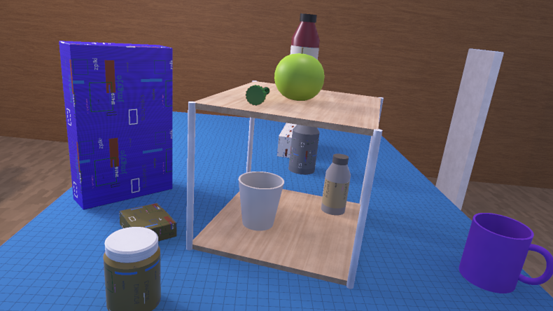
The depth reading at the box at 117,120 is 69.3cm.
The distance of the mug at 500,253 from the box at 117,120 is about 66.0cm.
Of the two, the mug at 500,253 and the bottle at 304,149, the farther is the bottle.
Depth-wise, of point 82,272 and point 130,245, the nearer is point 130,245.
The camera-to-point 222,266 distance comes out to 57.3cm.
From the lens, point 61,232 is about 62.4cm away.
